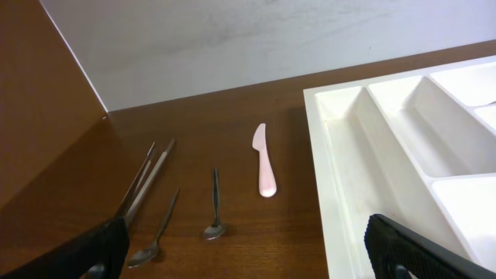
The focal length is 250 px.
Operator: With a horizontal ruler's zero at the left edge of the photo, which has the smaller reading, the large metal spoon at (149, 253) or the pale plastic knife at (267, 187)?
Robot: The large metal spoon.
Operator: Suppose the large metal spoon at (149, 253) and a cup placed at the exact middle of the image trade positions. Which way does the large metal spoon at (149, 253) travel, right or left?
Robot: Right.
